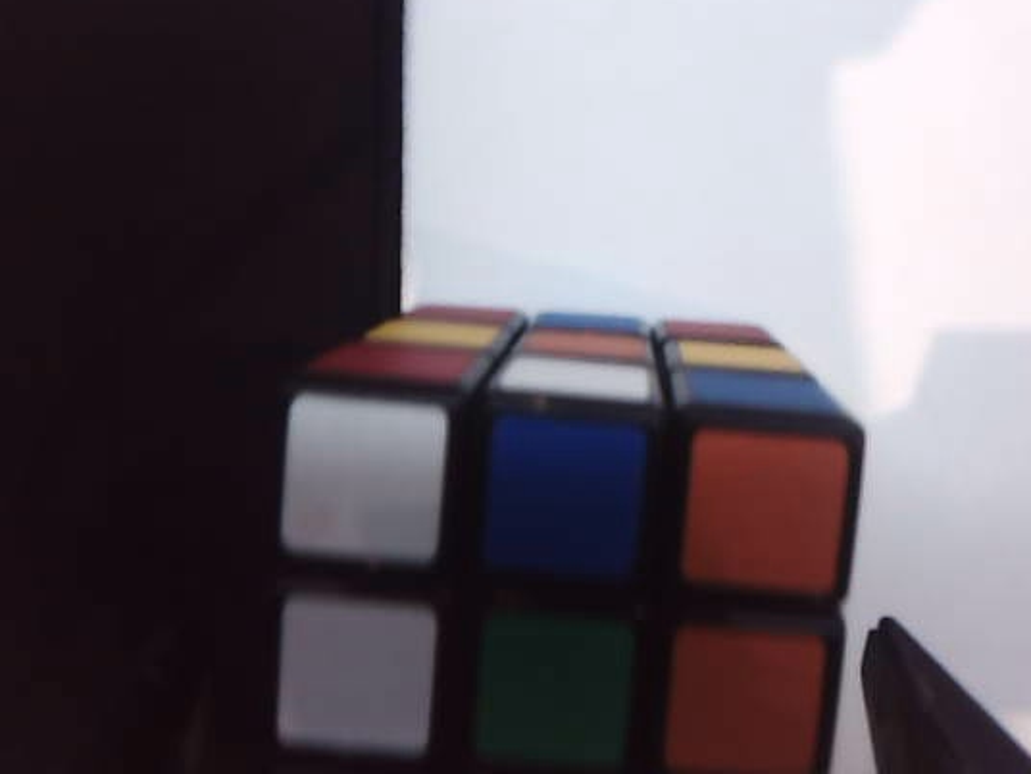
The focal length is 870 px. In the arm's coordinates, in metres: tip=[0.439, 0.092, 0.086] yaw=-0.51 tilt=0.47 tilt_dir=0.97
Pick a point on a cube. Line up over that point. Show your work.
Cube: pixel (566, 543)
Where the gripper would land: (544, 650)
Gap right in the image ≈ 0.002 m
Gap up in the image ≈ 0.015 m
Image right, in the arm's axes = (cos(yaw), sin(yaw)) = (cos(-0.51), sin(-0.51)) = (0.873, -0.488)
Image up, in the arm's axes = (-sin(yaw), cos(yaw)) = (0.488, 0.873)
Move = gap right × image right + gap up × image up = 0.002 × (0.873, -0.488) + 0.015 × (0.488, 0.873) = (0.009, 0.012) m
Goal = tip + move = (0.439, 0.092) + (0.009, 0.012) = (0.448, 0.104) m
Distance to move = √(0.009² + 0.012²) = 0.015 m
Lined up to begin with (within 0.02 m)? 0.015 < 0.02, so yes
